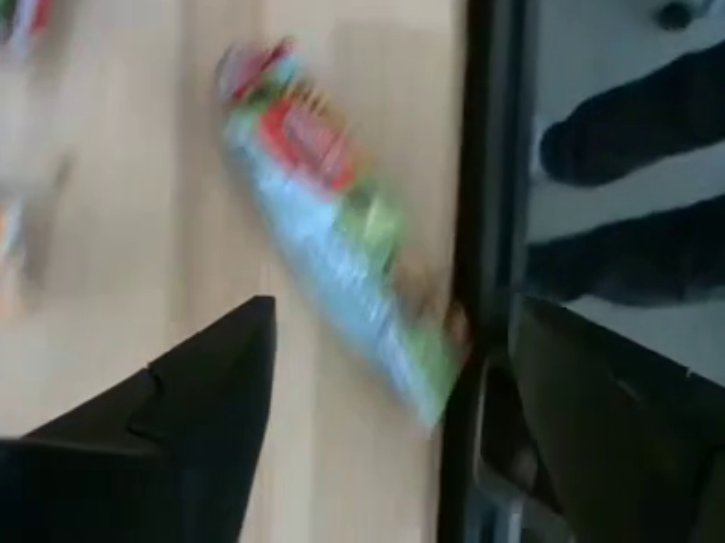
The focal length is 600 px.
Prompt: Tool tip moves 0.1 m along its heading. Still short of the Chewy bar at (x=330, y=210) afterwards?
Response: No.

